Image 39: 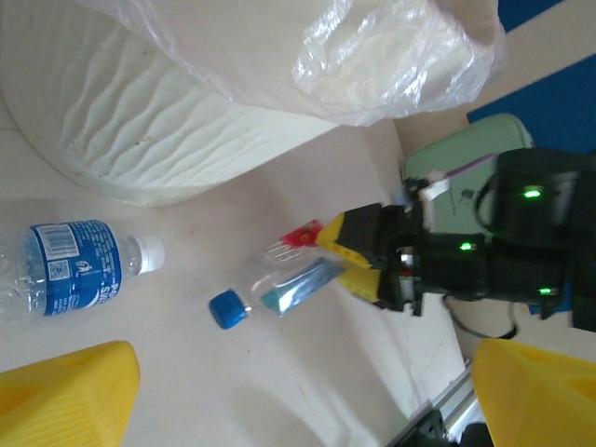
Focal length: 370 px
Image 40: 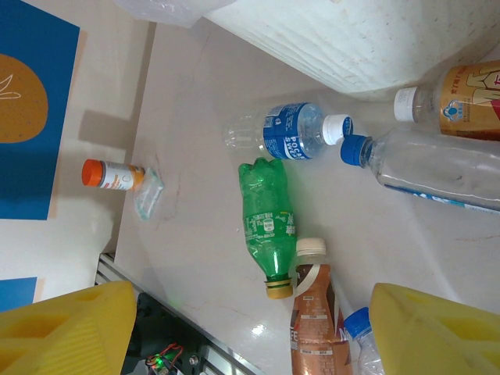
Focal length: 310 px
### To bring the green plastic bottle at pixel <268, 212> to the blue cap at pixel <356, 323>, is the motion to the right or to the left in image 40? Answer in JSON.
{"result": "right"}

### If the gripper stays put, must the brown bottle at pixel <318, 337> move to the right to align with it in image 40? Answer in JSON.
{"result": false}

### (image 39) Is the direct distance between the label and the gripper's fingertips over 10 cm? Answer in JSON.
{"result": true}

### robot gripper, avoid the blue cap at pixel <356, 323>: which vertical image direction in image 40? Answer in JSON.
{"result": "up"}

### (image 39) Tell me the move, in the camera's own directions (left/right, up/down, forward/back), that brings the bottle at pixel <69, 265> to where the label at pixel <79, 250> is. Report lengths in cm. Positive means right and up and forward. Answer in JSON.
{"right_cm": 0.3, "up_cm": 0.9, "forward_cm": 0.6}

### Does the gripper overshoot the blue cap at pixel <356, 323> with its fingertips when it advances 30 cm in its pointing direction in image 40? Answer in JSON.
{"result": true}

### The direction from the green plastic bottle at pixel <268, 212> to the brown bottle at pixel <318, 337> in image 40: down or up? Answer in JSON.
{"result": "down"}

